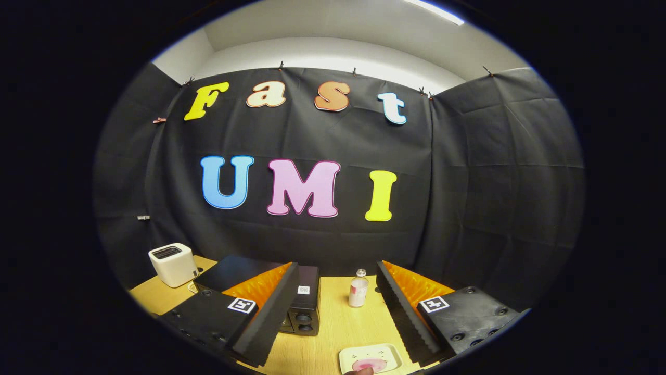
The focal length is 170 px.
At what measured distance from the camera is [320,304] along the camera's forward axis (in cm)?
50.4

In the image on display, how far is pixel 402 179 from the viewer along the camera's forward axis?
3.043 feet

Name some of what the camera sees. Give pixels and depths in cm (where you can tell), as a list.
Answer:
- white slot toaster (173, 264)
- black toaster oven (306, 299): 32.5 cm
- small clear bottle (358, 289)
- wooden table (338, 325)
- small cream plate (370, 358)

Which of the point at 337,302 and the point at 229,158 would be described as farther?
the point at 229,158

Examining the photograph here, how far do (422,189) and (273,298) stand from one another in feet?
3.421

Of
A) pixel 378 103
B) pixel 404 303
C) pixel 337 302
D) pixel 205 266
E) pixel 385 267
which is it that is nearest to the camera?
pixel 404 303

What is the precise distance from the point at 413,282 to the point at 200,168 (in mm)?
1087

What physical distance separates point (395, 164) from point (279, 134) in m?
0.664

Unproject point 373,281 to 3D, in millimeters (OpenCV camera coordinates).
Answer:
(167, 465, 687)

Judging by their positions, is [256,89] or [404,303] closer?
[404,303]

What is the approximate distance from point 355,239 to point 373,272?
0.938 feet

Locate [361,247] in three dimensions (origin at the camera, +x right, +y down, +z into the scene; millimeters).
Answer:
(132, 338, 897)

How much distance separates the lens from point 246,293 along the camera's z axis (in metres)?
0.080

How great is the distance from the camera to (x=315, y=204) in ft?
2.794

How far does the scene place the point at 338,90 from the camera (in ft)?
2.801

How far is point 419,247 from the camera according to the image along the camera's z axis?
3.206 feet

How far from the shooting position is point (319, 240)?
0.858m

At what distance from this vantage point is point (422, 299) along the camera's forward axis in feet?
0.234
